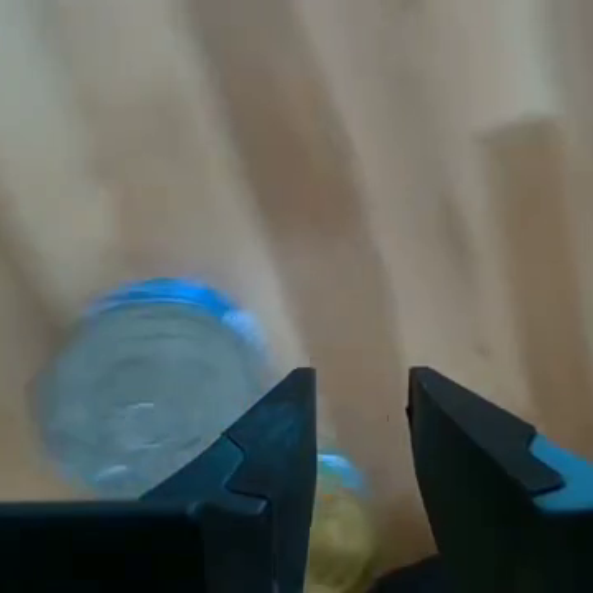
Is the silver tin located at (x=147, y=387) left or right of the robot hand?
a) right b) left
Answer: b)
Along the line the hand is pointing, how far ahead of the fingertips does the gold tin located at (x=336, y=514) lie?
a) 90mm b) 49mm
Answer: a)
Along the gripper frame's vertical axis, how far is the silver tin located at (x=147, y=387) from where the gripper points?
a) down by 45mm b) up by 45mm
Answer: a)
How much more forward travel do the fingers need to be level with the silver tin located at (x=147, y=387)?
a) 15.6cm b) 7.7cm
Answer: b)
